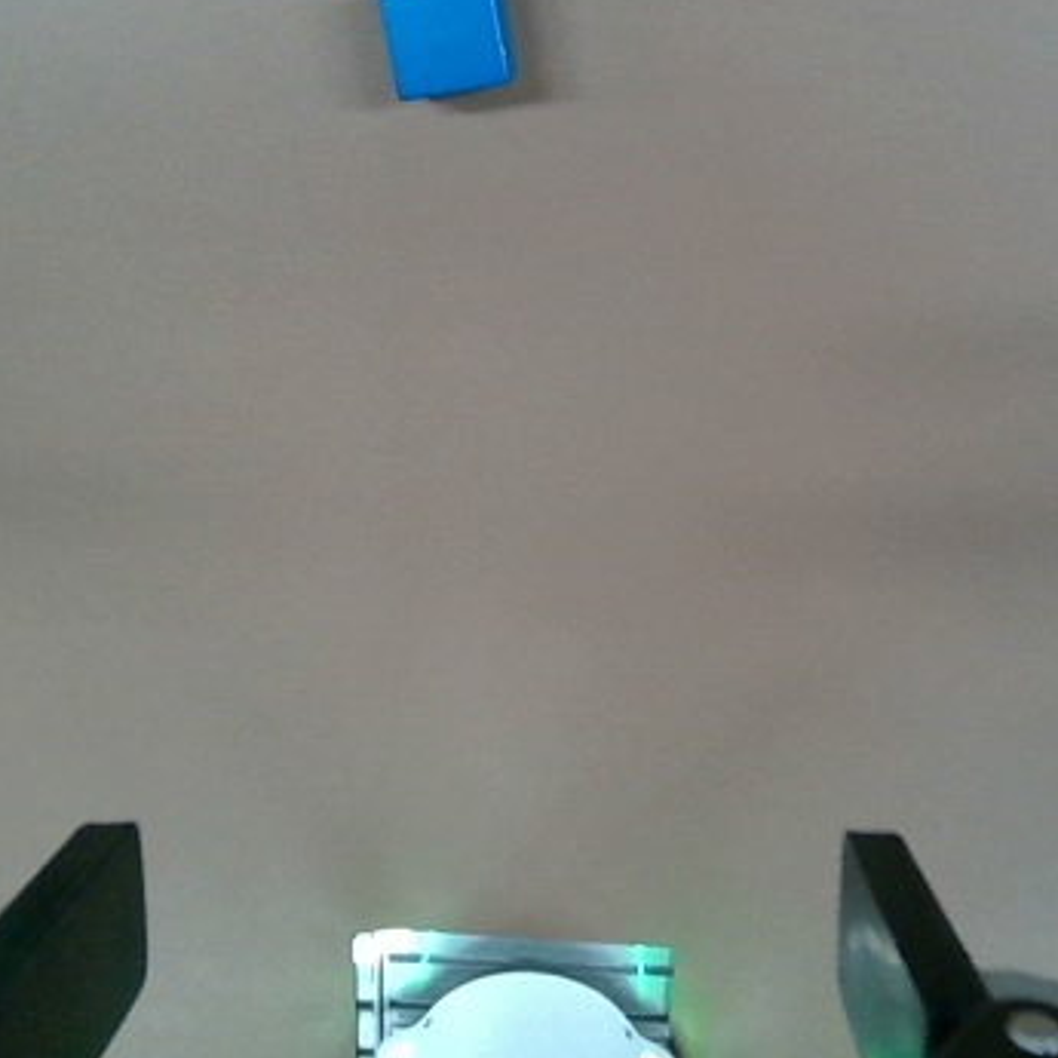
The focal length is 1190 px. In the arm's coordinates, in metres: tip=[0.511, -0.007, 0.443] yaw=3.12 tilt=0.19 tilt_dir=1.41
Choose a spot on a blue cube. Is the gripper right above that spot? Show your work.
Blue cube: pixel (443, 16)
Spot straight below the gripper: (576, 274)
Offset right in the picture ≈ -0.055 m
Offset up in the picture ≈ 0.121 m
Picture right, in the arm's axes = (cos(yaw), sin(yaw)) = (cos(3.12), sin(3.12)) = (-1.000, 0.022)
Picture up, in the arm's axes = (-sin(yaw), cos(yaw)) = (-0.022, -1.000)
Move = offset right × picture right + offset up × picture up = -0.055 × (-1.000, 0.022) + 0.121 × (-0.022, -1.000) = (0.052, -0.122) m
Target = tip + move = (0.511, -0.007) + (0.052, -0.122) = (0.563, -0.129) m
Length of the move = √(0.052² + (-0.122)²) = 0.133 m
Lined up (within 0.02 m)? 0.133 ≥ 0.02, so no
